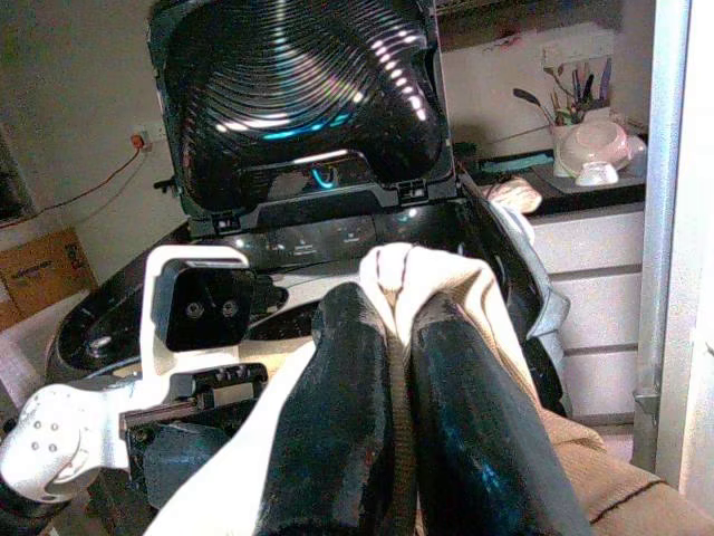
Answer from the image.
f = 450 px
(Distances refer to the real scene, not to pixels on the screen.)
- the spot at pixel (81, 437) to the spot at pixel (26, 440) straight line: 1.3 inches
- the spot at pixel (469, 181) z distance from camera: 29.1 inches
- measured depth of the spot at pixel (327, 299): 3.5 inches
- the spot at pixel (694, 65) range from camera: 10.6 inches
